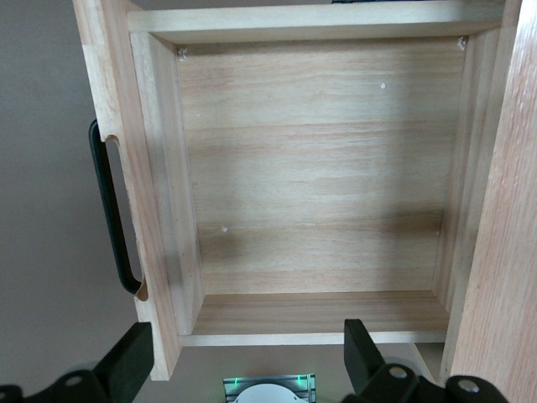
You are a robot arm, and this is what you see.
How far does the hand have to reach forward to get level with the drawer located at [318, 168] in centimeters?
17.2 centimeters
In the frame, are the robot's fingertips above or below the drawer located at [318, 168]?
below
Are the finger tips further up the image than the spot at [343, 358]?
yes
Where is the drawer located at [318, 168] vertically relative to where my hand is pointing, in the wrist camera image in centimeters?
up: 6.2 centimeters
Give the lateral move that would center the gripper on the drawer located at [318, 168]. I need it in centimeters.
right: 6.0 centimeters
